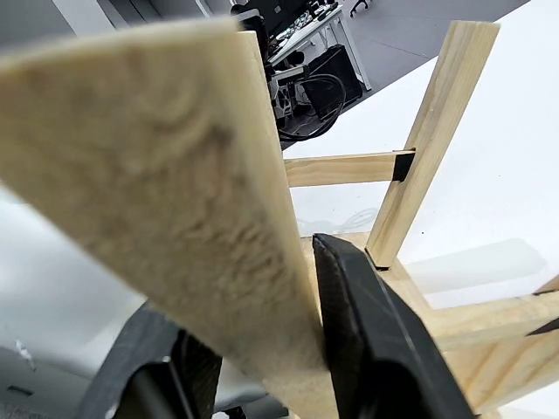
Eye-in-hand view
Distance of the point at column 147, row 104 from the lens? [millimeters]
76mm
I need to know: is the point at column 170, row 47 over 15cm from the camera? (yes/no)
no
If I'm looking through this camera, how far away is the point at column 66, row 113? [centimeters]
8cm
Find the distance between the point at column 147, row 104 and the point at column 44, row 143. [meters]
0.03m
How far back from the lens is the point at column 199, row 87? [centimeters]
8cm
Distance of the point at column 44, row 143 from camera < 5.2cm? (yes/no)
no
